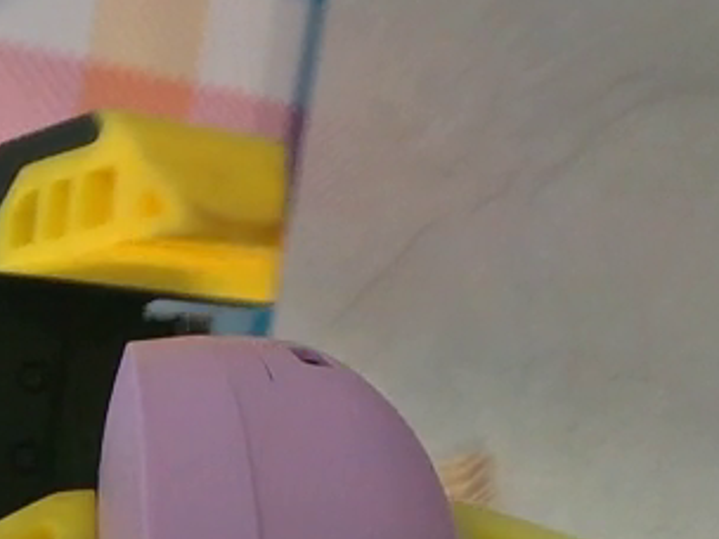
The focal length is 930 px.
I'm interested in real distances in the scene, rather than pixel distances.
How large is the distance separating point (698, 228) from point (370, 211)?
256mm

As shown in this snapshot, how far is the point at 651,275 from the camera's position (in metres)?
0.402

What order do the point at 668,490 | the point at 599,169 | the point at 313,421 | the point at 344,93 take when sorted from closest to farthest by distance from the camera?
1. the point at 313,421
2. the point at 668,490
3. the point at 599,169
4. the point at 344,93

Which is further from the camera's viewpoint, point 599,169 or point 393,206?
point 393,206

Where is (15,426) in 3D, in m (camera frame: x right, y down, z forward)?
(-0.071, 0.032, 0.187)

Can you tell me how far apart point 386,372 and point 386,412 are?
1.608ft

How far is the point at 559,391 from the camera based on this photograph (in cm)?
44.1

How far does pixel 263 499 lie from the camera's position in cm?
6.6

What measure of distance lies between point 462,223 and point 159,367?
448 millimetres

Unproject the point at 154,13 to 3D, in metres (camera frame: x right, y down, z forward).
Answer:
(-0.158, -0.198, 0.693)

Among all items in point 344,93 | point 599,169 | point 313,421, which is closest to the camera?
point 313,421

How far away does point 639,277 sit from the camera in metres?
0.408

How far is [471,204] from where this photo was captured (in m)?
0.514

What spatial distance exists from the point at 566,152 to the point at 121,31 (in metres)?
0.381

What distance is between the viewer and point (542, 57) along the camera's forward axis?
47.6 centimetres

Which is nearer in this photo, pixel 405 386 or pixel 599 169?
pixel 599 169

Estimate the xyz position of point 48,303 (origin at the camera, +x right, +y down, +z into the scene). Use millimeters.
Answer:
(-68, 8, 198)

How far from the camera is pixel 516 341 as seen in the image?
469 mm

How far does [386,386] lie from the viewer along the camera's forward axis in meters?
0.565

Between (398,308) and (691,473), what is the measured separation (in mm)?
220

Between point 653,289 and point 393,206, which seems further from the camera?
point 393,206

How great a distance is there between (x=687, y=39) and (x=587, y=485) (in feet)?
0.637

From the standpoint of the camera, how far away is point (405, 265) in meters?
0.562
